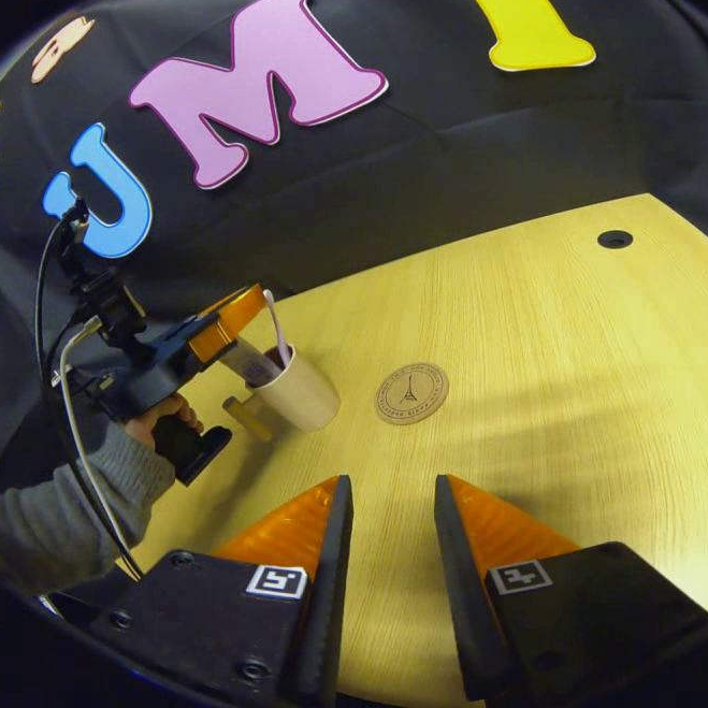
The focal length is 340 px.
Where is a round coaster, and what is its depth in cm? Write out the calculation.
Pixel: (414, 389)
Opposite edges: (376, 411), (446, 376)
Apparent size = √((446 - 376)² + (411 - 376)²) = 78 px
True size ≈ 9.1 cm
Distance = focal length · true size / apparent size = 340 · 9.1 / 78 = 39.7 cm
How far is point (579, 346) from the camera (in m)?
0.315
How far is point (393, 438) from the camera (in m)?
0.342
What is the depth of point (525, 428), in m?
0.279
